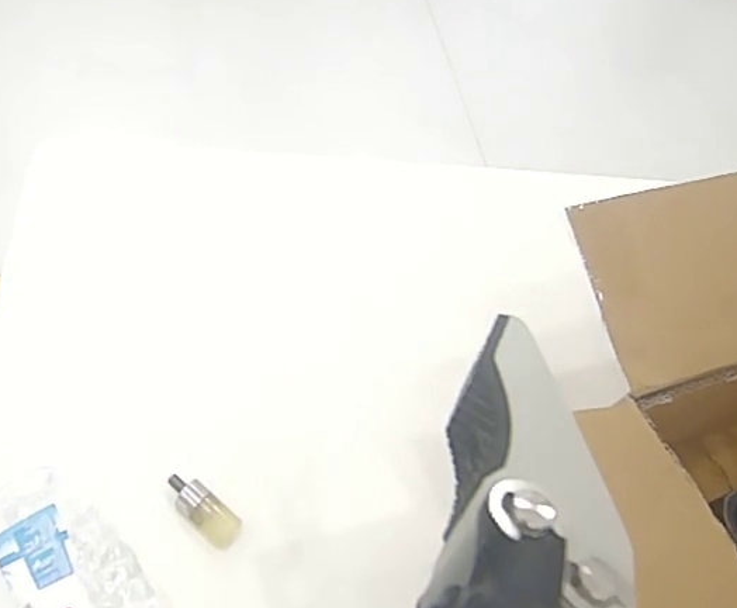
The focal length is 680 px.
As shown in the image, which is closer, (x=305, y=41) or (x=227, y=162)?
(x=227, y=162)

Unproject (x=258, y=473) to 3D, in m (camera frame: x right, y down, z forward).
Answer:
(-0.083, 0.131, 0.521)

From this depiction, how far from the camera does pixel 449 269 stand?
691 millimetres

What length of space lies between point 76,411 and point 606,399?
0.452 metres

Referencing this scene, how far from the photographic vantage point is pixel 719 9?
253.1cm

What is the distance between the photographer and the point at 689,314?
19.01 inches

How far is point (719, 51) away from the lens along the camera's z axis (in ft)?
7.758

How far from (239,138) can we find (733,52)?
1652 mm

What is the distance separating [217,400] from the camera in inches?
21.37

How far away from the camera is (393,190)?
737 millimetres

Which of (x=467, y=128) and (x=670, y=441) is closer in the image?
(x=670, y=441)

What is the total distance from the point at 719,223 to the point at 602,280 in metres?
0.109

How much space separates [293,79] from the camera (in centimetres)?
178.6

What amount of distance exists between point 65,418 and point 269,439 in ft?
0.536

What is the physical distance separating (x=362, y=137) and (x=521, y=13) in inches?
33.08

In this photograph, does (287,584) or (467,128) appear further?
(467,128)

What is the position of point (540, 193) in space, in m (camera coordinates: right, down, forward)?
(0.178, -0.118, 0.788)

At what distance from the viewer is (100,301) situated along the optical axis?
560 millimetres

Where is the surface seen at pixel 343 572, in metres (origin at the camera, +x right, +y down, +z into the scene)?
(-0.017, 0.192, 0.498)

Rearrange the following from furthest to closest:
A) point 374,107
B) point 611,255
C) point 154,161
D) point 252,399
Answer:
point 374,107, point 154,161, point 252,399, point 611,255

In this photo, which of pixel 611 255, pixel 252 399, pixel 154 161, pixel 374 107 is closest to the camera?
pixel 611 255

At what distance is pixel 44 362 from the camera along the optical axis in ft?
1.681

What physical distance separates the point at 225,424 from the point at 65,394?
0.132m
